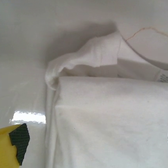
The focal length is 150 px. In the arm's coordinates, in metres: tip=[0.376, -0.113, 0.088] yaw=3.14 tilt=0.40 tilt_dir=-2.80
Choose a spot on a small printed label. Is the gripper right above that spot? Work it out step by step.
Small printed label: pixel (166, 78)
Where the gripper would land: (78, 100)
Offset right in the picture ≈ 0.118 m
Offset up in the picture ≈ -0.002 m
Picture right, in the arm's axes = (cos(yaw), sin(yaw)) = (cos(3.14), sin(3.14)) = (-1.000, 0.002)
Picture up, in the arm's axes = (-sin(yaw), cos(yaw)) = (-0.002, -1.000)
Move = offset right · picture right + offset up · picture up = 0.118 · (-1.000, 0.002) + (-0.002) · (-0.002, -1.000) = (-0.118, 0.002) m
Target = tip + move = (0.376, -0.113) + (-0.118, 0.002) = (0.258, -0.111) m
Length of the move = √((-0.118)² + 0.002²) = 0.118 m
Lined up (within 0.02 m)? 0.118 ≥ 0.02, so no
